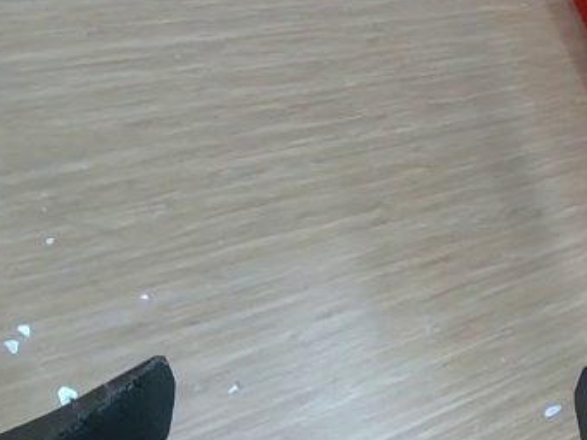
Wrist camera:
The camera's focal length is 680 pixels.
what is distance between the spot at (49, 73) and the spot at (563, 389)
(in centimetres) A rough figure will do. About 42 centimeters.
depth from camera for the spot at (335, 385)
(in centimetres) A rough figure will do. About 44 centimeters.
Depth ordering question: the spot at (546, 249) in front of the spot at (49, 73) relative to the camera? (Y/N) N.
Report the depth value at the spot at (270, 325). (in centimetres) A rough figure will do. About 44 centimeters.
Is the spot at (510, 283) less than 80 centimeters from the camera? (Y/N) Y.
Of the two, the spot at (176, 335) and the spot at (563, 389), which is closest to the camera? The spot at (176, 335).
